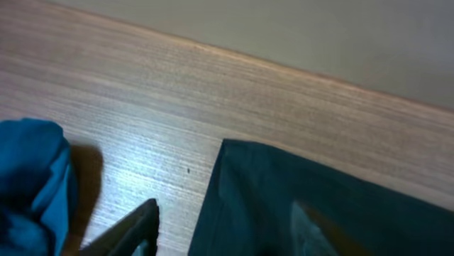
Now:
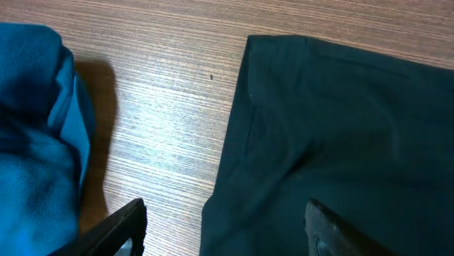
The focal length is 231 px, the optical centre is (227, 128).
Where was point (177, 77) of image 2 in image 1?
[159, 168]
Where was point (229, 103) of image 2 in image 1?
[202, 195]
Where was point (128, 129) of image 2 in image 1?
[107, 212]
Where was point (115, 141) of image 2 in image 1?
[92, 223]
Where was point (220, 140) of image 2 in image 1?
[191, 229]
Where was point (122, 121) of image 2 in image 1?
[102, 204]
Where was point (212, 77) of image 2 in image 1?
[189, 171]
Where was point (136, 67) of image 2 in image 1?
[123, 155]
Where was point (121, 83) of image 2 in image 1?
[108, 168]
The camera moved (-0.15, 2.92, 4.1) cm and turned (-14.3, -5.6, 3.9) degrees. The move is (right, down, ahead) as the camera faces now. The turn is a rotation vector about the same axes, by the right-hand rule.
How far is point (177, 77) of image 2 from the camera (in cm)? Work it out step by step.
In image 1: (159, 168)
Lens distortion: small
Without the rotation = (159, 168) rotated by (14.3, 5.6, -3.9) degrees = (185, 113)
Parallax in y = 113 - 77 = 36 px
Pixels from centre = 113 - 128 = -15 px
Depth = (focal length * move down - pixels from centre * move ahead) / parallax = (231 * 2.92 - (-15) * 4.1) / 36 = (674.52 - (-61.5)) / 36 = 736.02 / 36 = 20.4 cm
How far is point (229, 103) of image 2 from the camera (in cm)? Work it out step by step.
In image 1: (202, 195)
Lens distortion: small
Without the rotation = (202, 195) rotated by (14.3, 5.6, -3.9) degrees = (228, 136)
Parallax in y = 136 - 103 = 33 px
Pixels from centre = 136 - 128 = 8 px
Depth = (focal length * move down - pixels from centre * move ahead) / parallax = (231 * 2.92 - 8 * 4.1) / 33 = (674.52 - 32.8) / 33 = 641.72 / 33 = 19.4 cm
